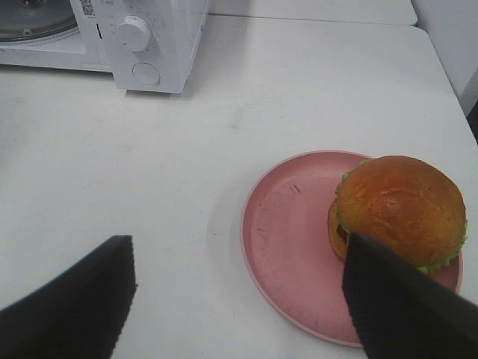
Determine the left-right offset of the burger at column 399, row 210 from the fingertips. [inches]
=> 4.6 in to the right.
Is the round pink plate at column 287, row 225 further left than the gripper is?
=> No.
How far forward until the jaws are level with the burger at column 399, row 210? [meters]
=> Approx. 0.136 m.
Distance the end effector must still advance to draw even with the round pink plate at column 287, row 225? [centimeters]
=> Approx. 24.9 cm.
